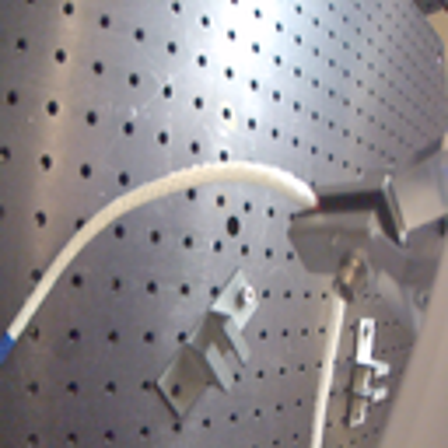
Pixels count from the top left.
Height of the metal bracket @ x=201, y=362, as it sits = 2.8 cm
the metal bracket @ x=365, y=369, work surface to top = 2.7 cm
